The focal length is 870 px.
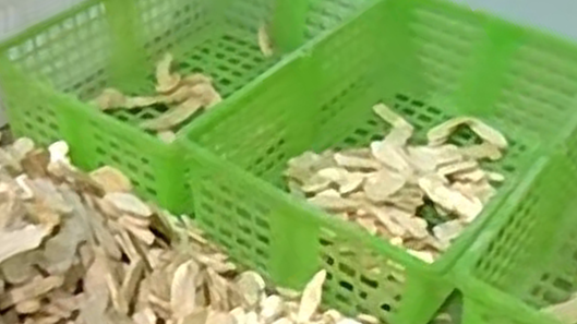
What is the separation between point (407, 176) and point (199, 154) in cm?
20.5

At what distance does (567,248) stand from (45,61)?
1.559ft

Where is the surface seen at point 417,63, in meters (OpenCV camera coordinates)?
(0.126, -0.097, 0.869)

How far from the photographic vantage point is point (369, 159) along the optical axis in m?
0.744

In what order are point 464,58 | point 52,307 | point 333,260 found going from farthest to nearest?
point 464,58, point 333,260, point 52,307

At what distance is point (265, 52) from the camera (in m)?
0.944

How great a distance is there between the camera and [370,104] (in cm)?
86.2

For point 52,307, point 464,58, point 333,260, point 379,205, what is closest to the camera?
point 52,307

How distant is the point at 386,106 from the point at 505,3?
184 mm

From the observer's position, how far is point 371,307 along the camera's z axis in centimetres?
60.0

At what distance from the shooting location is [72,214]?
55.3 centimetres

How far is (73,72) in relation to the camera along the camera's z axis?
2.641 feet

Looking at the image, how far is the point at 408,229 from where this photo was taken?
679mm

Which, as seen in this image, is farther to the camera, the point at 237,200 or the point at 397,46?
the point at 397,46

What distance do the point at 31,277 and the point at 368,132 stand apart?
0.405 m

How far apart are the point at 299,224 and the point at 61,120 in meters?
0.233

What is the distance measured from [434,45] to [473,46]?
0.047 m

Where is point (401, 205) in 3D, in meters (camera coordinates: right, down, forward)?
(0.089, 0.034, 0.698)

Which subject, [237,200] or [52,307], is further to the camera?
[237,200]

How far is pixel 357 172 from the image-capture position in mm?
724

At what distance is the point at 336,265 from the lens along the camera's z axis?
59.9 centimetres

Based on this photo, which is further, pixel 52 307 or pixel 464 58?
pixel 464 58

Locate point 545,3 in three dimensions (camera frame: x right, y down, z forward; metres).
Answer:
(0.259, -0.160, 0.898)
